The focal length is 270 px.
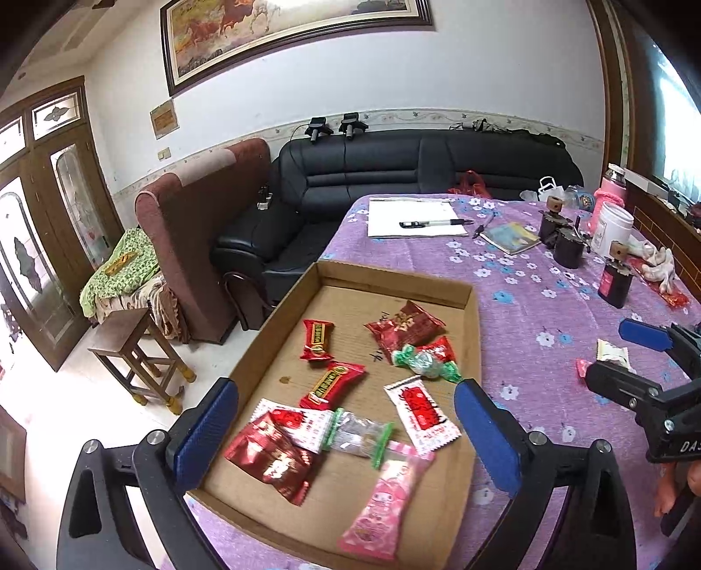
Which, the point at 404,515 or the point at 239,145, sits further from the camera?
the point at 239,145

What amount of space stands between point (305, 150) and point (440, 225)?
118.8 centimetres

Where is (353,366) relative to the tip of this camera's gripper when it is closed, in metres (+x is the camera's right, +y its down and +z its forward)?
(0.007, 0.026, 0.120)

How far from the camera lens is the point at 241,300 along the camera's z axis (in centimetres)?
133.5

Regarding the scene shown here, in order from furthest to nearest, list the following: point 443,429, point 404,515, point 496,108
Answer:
1. point 496,108
2. point 443,429
3. point 404,515

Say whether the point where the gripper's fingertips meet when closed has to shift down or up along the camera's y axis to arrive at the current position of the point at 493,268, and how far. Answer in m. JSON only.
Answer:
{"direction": "up", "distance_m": 0.088}

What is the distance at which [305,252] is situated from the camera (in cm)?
123.0

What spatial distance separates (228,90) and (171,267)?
1.33 m

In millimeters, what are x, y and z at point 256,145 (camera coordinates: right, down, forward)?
(-571, -997, 1430)

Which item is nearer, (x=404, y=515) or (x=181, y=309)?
(x=404, y=515)

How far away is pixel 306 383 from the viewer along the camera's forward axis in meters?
0.25

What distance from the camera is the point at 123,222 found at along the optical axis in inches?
85.96

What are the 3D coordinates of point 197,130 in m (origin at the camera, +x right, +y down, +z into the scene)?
(-1.140, -1.318, 1.508)

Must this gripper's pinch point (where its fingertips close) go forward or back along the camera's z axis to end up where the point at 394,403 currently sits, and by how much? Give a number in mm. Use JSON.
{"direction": "forward", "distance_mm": 88}

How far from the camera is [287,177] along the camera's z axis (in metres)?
1.40

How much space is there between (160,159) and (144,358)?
173.7cm

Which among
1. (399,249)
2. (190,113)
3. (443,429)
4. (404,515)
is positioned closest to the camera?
(404,515)

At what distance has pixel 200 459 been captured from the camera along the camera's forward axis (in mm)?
69

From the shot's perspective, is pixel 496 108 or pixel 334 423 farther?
pixel 496 108

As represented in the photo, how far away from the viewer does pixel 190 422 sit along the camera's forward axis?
73 millimetres

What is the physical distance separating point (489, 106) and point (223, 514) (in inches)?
74.41

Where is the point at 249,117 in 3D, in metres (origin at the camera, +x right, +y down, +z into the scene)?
(-0.659, -1.260, 1.432)

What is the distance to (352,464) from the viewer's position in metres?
0.19

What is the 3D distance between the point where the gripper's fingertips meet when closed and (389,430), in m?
0.10

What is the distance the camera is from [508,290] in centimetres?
32.6

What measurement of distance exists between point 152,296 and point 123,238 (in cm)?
126.5

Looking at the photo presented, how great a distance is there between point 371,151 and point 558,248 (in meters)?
1.17
